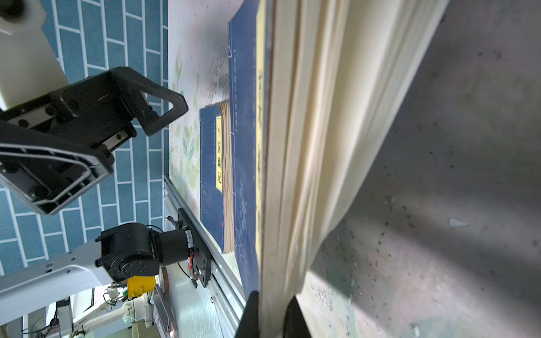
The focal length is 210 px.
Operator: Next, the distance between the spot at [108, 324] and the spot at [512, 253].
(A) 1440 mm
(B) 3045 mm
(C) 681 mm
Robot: (A) 1440 mm
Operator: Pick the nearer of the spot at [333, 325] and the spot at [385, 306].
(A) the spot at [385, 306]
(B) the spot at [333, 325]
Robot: (A) the spot at [385, 306]
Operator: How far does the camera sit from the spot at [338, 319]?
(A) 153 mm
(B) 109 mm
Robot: (A) 153 mm
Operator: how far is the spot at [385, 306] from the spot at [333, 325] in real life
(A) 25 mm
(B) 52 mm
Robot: (B) 52 mm
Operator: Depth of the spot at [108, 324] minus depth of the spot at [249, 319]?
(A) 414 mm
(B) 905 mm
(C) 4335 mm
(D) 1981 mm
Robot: (B) 905 mm
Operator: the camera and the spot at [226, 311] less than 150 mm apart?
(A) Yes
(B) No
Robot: (B) No
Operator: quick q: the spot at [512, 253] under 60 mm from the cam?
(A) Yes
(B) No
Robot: (B) No
